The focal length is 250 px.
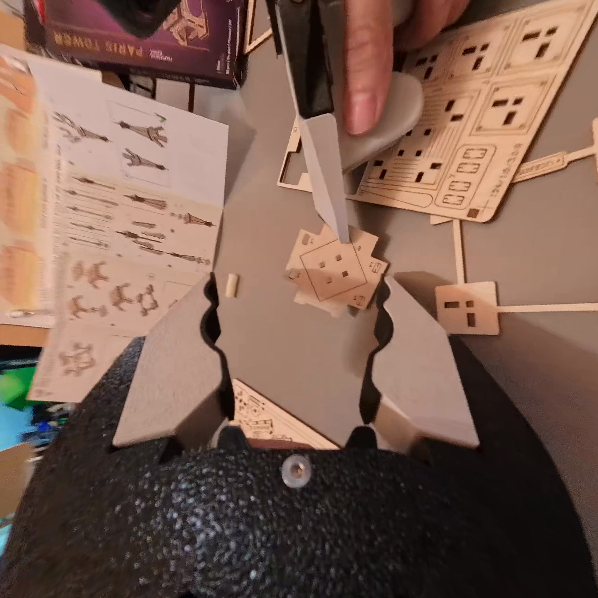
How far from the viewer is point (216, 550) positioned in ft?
0.133

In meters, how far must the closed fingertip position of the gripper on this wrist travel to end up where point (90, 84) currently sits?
0.255

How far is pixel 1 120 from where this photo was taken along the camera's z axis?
0.256 meters

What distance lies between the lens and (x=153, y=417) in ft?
0.208

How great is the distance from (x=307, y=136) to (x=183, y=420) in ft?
0.398

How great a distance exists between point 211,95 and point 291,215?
0.779 ft

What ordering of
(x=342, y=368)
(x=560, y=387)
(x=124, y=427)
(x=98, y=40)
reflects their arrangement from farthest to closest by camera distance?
(x=98, y=40) → (x=342, y=368) → (x=560, y=387) → (x=124, y=427)

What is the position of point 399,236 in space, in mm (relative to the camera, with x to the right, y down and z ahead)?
(61, -38, 152)

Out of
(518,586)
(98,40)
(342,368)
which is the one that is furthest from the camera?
(98,40)

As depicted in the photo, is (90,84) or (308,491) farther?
(90,84)

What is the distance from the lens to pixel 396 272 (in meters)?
0.153

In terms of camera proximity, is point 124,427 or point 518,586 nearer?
point 518,586

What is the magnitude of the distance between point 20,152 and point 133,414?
1.219ft

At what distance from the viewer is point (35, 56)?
252mm

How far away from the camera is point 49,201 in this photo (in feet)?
0.920

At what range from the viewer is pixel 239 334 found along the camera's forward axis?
273 mm

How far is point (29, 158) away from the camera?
0.268 metres

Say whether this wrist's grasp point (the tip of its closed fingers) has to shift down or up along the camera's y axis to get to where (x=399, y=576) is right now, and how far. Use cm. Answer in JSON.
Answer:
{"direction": "down", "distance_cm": 5.7}

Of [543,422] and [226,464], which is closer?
[226,464]

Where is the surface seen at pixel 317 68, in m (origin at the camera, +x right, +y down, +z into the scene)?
(0.008, -0.094, 0.102)

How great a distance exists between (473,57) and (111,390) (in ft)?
0.679

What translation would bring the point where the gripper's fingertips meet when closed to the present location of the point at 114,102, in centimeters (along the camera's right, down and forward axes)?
(-16.5, -16.2, 7.2)

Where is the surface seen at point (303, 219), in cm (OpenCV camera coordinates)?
(0.4, -6.6, 20.7)

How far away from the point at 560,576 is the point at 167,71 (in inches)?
15.46

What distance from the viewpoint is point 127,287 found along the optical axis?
0.977ft

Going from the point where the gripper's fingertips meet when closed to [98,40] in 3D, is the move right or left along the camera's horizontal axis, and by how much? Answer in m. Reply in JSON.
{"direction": "left", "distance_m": 0.197}

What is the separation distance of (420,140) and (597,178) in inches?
3.01
